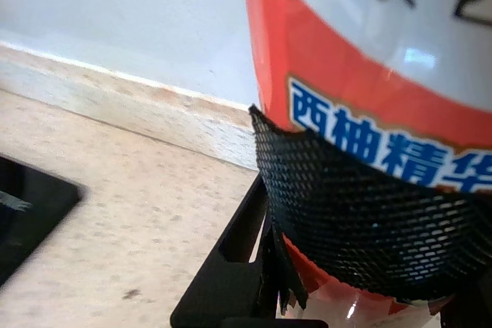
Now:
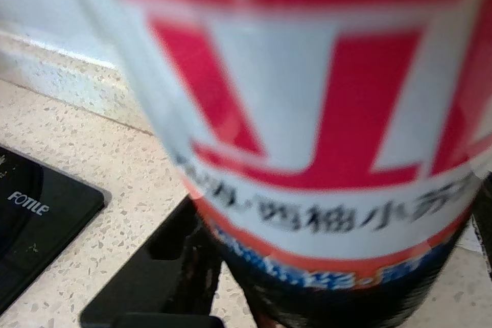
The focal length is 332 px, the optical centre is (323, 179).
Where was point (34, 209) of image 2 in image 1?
[11, 205]
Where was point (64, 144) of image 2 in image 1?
[38, 142]
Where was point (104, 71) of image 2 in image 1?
[74, 69]
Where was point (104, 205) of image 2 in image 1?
[80, 198]
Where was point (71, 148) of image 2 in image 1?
[45, 146]
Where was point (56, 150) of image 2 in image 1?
[30, 148]
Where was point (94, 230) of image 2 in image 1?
[71, 222]
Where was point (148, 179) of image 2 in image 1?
[123, 172]
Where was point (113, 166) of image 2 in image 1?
[88, 161]
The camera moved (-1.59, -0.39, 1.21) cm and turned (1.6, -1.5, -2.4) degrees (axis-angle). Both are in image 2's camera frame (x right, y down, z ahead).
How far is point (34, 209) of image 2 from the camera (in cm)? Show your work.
Match in image 1: (11, 205)
Lens distortion: too large to triangulate
Depth ≈ 19.5 cm
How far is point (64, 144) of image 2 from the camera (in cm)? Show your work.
Match in image 1: (38, 142)
Lens distortion: small
Corrected for the turn = (38, 142) rotated by (-1.6, 1.5, 2.4) degrees = (55, 141)
Parallax in x = 55 − 64 = -9 px, too small to triangulate
Depth ≈ 23.1 cm
